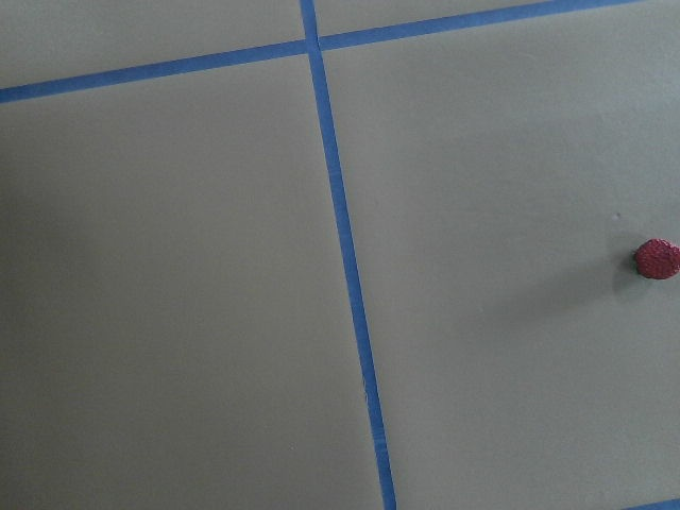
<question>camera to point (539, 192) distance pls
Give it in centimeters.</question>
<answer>Roughly 36.9 cm.</answer>
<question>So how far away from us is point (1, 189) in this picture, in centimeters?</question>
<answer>Estimated at 35.2 cm.</answer>
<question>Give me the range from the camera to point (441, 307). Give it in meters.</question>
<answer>I'd estimate 0.371 m.</answer>
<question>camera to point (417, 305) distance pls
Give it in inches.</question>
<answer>14.6 in from the camera.</answer>
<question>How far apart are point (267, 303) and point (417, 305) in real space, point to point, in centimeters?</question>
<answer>I'd say 11.2 cm.</answer>
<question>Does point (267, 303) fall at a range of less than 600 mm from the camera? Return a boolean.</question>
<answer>True</answer>
